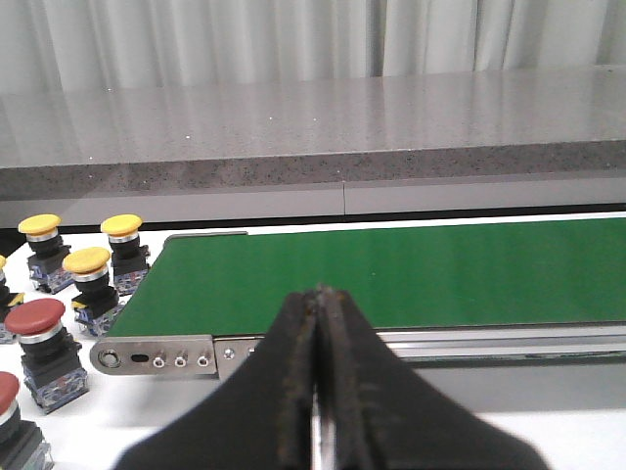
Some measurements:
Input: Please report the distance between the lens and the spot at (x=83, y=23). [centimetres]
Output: 109 centimetres
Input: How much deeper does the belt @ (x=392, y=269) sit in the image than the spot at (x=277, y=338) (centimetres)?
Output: 29 centimetres
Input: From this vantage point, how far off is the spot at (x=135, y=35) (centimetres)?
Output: 109 centimetres
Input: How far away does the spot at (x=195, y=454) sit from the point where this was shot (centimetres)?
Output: 6 centimetres
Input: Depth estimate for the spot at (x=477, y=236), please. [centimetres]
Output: 42 centimetres
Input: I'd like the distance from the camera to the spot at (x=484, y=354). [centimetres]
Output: 31 centimetres
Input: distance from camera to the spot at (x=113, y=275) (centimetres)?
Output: 48 centimetres
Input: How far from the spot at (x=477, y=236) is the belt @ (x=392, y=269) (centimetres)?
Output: 9 centimetres
